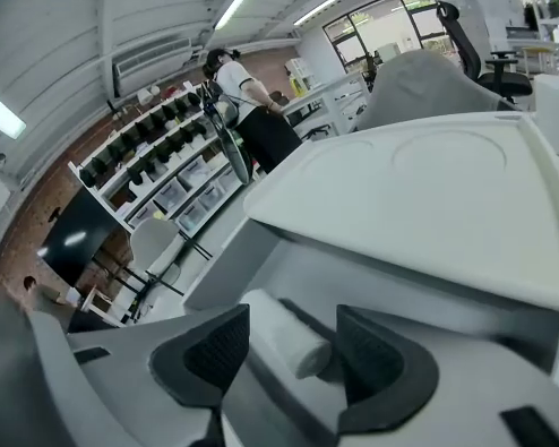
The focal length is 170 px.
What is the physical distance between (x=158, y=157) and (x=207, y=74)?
1518 mm

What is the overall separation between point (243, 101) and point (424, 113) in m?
1.13

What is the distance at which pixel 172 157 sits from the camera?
86.77 inches

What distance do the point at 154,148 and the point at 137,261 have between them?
174.7 cm

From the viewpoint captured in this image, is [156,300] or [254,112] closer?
[254,112]

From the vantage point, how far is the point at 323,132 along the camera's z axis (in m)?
2.95

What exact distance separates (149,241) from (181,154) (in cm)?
169.9

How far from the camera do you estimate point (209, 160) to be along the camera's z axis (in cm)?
271.6

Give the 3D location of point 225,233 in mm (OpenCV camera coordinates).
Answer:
(-701, 133, 2182)

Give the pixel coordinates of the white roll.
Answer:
[284,342]

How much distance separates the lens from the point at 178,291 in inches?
58.74

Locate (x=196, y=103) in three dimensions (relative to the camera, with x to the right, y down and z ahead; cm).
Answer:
(-134.8, -191.0, 227.0)

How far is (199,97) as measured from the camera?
88.98 inches

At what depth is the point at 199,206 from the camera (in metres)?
2.55

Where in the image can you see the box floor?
(264, 439)

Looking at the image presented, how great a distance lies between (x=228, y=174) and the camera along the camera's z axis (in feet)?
9.19

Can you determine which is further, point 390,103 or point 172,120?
point 172,120

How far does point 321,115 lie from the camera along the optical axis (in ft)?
3.98
